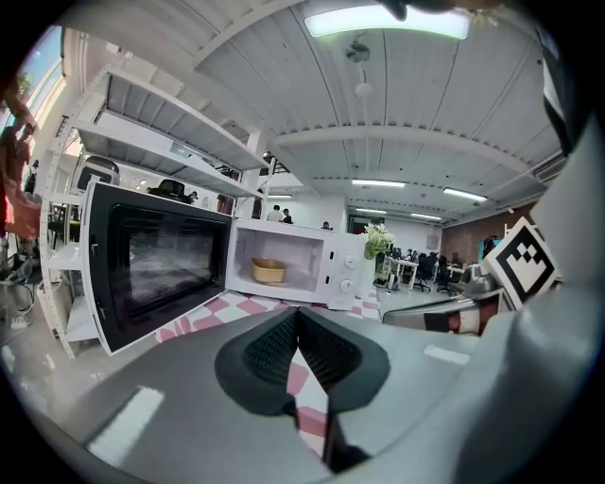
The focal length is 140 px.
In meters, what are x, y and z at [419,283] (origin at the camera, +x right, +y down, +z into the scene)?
(3.881, 1.428, 3.740)

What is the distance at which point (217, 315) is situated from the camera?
0.299 metres

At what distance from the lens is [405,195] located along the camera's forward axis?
3.835 m

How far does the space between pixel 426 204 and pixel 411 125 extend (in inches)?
148.04

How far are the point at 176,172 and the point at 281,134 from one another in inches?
85.50

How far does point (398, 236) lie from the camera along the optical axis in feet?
14.717

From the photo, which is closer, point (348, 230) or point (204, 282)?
point (204, 282)

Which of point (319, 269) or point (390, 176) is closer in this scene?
point (319, 269)

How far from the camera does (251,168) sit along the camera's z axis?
185.1 centimetres

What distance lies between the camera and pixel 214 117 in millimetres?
2378

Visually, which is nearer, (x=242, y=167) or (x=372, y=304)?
(x=372, y=304)

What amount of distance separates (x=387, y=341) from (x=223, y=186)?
1.754 m

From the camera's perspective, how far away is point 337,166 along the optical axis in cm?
332.2

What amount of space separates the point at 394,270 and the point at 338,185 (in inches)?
125.71

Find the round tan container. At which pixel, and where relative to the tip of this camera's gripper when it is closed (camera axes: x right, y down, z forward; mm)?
(268, 272), offset (-108, 55, 342)

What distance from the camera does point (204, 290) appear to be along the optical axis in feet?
1.049

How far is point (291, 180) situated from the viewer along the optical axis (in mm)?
4479

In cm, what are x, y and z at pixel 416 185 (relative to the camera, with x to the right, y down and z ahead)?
(318.4, -146.6, 312.9)
